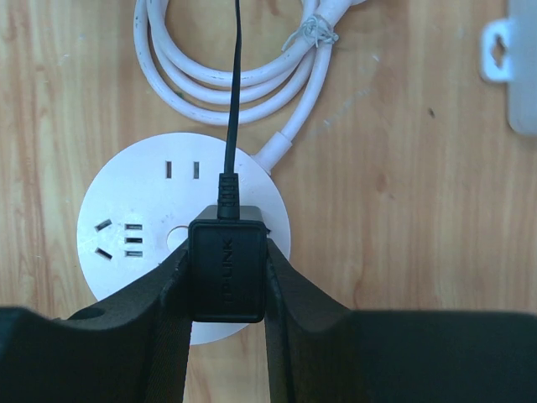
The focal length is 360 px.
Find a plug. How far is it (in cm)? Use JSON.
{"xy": [226, 241], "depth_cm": 11.9}
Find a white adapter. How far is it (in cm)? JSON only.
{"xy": [152, 189], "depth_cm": 16.7}
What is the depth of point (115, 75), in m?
0.20
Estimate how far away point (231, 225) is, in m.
0.12
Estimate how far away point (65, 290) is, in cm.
21.5
